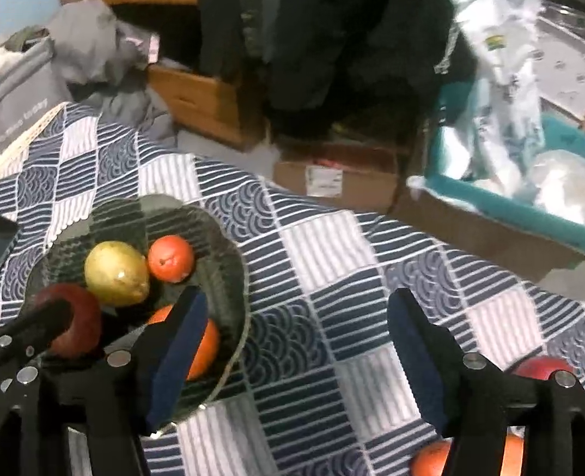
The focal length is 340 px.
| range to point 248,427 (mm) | 236 |
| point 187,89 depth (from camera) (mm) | 822 |
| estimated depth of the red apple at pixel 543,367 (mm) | 223 |
